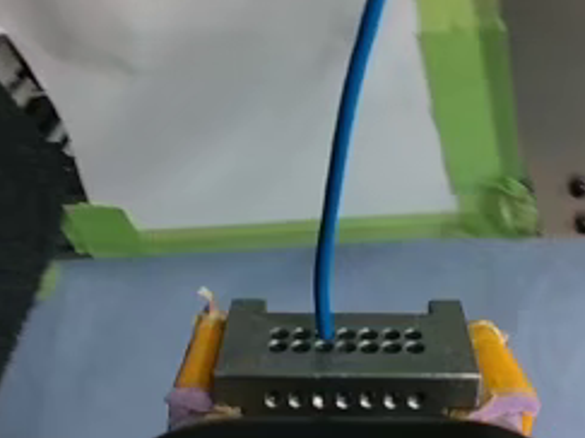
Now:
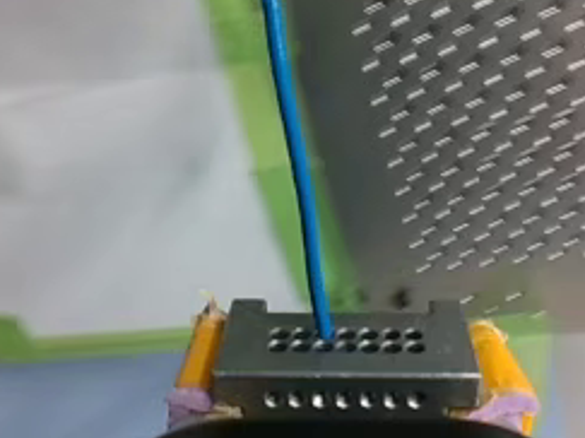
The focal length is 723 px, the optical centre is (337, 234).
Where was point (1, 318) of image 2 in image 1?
[99, 210]
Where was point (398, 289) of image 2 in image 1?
[571, 178]
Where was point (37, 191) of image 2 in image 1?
[147, 64]
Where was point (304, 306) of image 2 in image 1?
[449, 198]
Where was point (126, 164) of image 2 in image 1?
[260, 30]
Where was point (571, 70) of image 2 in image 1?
out of view
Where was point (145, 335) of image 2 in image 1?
[258, 229]
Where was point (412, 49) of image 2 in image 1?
out of view
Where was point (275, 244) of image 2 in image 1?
[429, 125]
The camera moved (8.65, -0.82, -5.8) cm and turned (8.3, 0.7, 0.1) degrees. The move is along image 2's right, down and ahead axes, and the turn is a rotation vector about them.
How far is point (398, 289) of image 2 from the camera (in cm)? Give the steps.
Match in image 1: (571, 178)
Lens distortion: small
With the camera's turn undone = (571, 178) rotated by (-8.3, -0.7, -0.1) degrees = (561, 283)
Shift in x = 561 - 398 = 163 px
Pixels from centre = 561 - 337 = 224 px
Depth = (focal length * move right - pixels from centre * move ahead) / shift = (723 * 8.65 - 224 * (-5.8)) / 163 = (6253.95 - (-1299.2)) / 163 = 7553.15 / 163 = 46.3 cm
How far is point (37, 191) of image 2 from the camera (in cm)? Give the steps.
Match in image 1: (147, 64)
Lens distortion: small
With the camera's turn undone = (147, 64) rotated by (-8.3, -0.7, -0.1) degrees = (142, 172)
Shift in x = 142 - 37 = 105 px
Pixels from centre = 142 - 337 = -195 px
Depth = (focal length * move right - pixels from centre * move ahead) / shift = (723 * 8.65 - (-195) * (-5.8)) / 105 = (6253.95 - 1131) / 105 = 5122.95 / 105 = 48.8 cm
